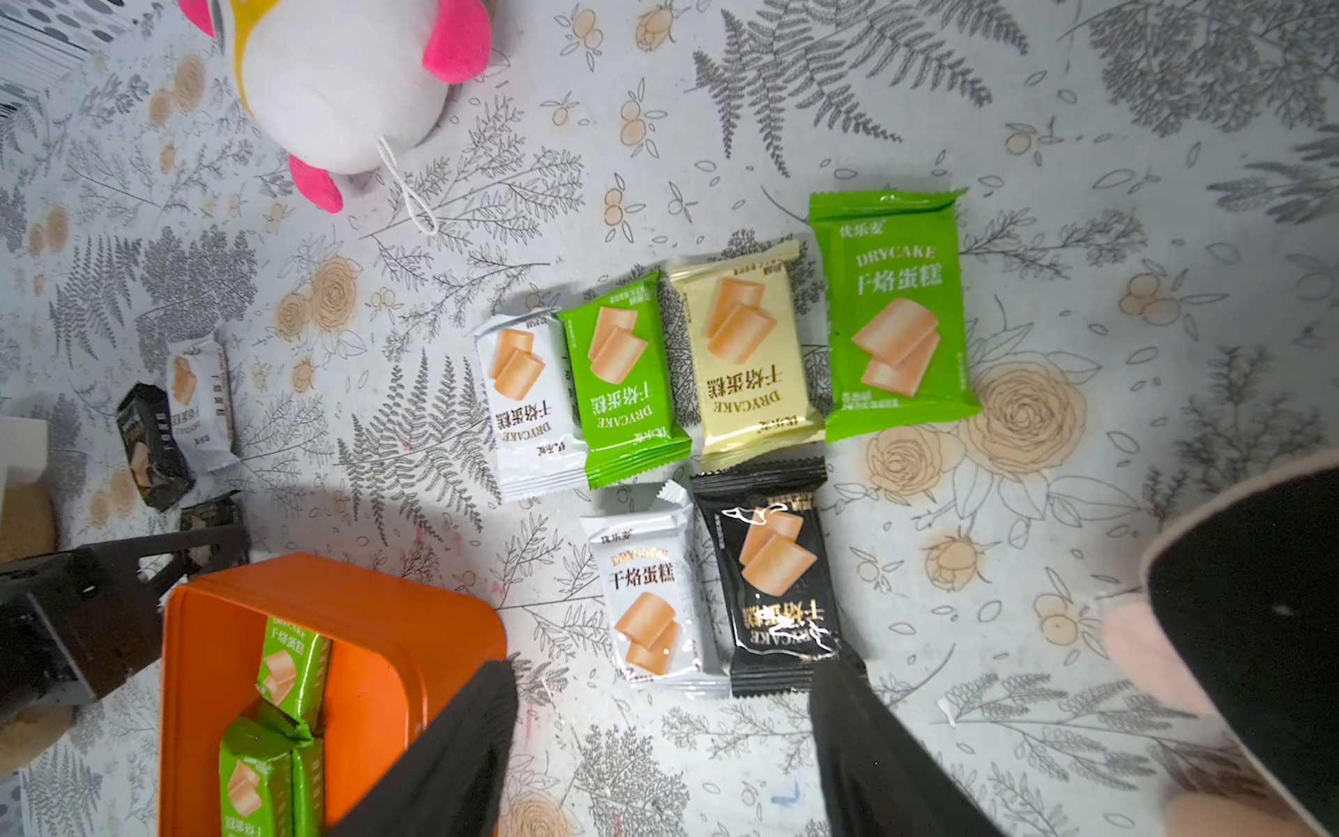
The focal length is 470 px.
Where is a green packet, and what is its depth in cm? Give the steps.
Pixel: (886, 234)
Edge pixels: (828, 317), (962, 307)
Span in pixels = sqrt((962 - 828)^2 + (317 - 307)^2) = 134 px
True span ≈ 4.5 cm
Distance from the camera = focal length * true span / span in pixels = 470 * 4.5 / 134 = 15.8 cm
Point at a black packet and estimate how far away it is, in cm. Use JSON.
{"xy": [788, 629], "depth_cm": 18.2}
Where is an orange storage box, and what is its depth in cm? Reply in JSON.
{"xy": [415, 637], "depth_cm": 21.2}
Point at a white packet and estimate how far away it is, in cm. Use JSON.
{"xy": [537, 431], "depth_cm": 22.5}
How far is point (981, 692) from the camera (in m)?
0.17
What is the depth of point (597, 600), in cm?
23.0
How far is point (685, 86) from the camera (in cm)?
21.3
